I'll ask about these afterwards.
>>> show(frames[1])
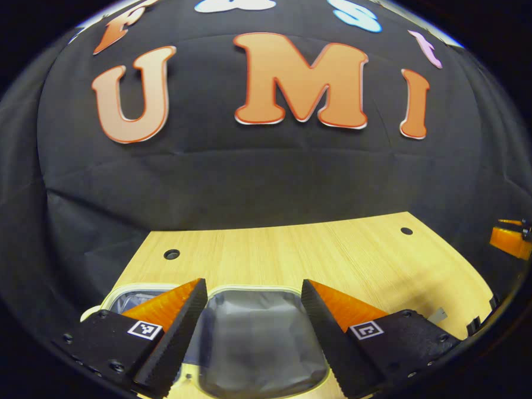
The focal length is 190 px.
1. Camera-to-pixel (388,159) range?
55.3 centimeters.
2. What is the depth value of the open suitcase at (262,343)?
27.3 centimeters.
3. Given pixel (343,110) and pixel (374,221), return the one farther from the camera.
Pixel (374,221).
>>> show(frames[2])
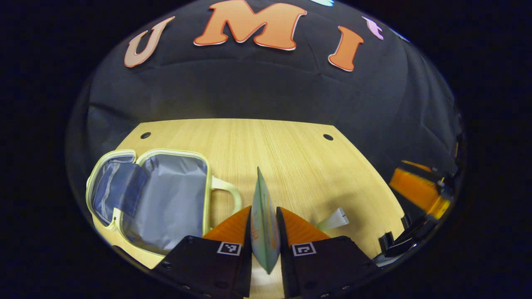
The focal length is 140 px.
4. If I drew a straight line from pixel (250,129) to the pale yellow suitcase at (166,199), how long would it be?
43.4 centimeters.
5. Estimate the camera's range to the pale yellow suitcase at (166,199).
24.3 centimeters.
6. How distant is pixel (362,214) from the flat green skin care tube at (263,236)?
38.5 centimeters.
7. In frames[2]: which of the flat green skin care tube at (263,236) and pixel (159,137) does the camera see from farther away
Pixel (159,137).
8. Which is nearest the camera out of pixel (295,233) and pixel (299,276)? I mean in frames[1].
Pixel (299,276).
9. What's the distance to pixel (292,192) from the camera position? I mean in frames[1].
58.6 centimeters.
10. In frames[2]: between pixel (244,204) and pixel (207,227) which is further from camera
Pixel (244,204).
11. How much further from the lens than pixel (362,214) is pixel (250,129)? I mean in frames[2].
27.2 centimeters.
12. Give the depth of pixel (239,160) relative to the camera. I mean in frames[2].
40.2 centimeters.
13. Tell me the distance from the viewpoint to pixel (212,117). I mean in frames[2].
55.2 centimeters.
